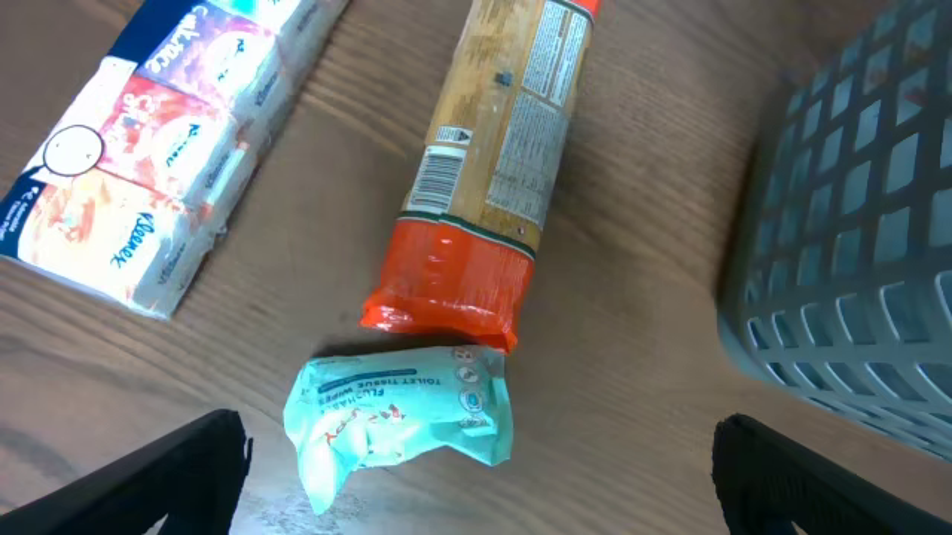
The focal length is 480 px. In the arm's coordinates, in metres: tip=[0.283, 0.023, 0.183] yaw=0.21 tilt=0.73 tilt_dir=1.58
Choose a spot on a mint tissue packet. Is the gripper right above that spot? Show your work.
Mint tissue packet: at (402, 419)
Where the gripper would land: (424, 414)
Error right in the image ~ -0.011 m
Error up in the image ~ -0.003 m
Image right, in the arm's axes = (cos(yaw), sin(yaw)) = (cos(0.21), sin(0.21)) = (0.978, 0.208)
Image up, in the arm's axes = (-sin(yaw), cos(yaw)) = (-0.208, 0.978)
Move = error right * image right + error up * image up = -0.011 * (0.978, 0.208) + (-0.003) * (-0.208, 0.978) = (-0.010, -0.005) m
Goal = tip + move = (0.283, 0.023) + (-0.010, -0.005) = (0.273, 0.018) m
Distance to move = sqrt((-0.010)**2 + (-0.005)**2) = 0.011 m
Lined up (within 0.02 m)? 0.011 < 0.02, so yes
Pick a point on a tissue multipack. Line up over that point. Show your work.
Tissue multipack: at (149, 149)
Where the gripper would land: (424, 414)
Error right in the image ~ -0.142 m
Error up in the image ~ 0.125 m
Image right, in the arm's axes = (cos(yaw), sin(yaw)) = (cos(0.21), sin(0.21)) = (0.978, 0.208)
Image up, in the arm's axes = (-sin(yaw), cos(yaw)) = (-0.208, 0.978)
Move = error right * image right + error up * image up = -0.142 * (0.978, 0.208) + 0.125 * (-0.208, 0.978) = (-0.165, 0.093) m
Goal = tip + move = (0.283, 0.023) + (-0.165, 0.093) = (0.118, 0.116) m
Distance to move = sqrt((-0.165)**2 + 0.093**2) = 0.189 m
Already lined up (within 0.02 m)? 0.189 >= 0.02, so no
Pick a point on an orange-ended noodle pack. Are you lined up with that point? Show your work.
Orange-ended noodle pack: at (499, 149)
Where the gripper would land: (424, 414)
Error right in the image ~ 0.040 m
Error up in the image ~ 0.154 m
Image right, in the arm's axes = (cos(yaw), sin(yaw)) = (cos(0.21), sin(0.21)) = (0.978, 0.208)
Image up, in the arm's axes = (-sin(yaw), cos(yaw)) = (-0.208, 0.978)
Move = error right * image right + error up * image up = 0.040 * (0.978, 0.208) + 0.154 * (-0.208, 0.978) = (0.007, 0.159) m
Goal = tip + move = (0.283, 0.023) + (0.007, 0.159) = (0.290, 0.182) m
Distance to move = sqrt(0.007**2 + 0.159**2) = 0.159 m
Lined up (within 0.02 m)? 0.159 >= 0.02, so no
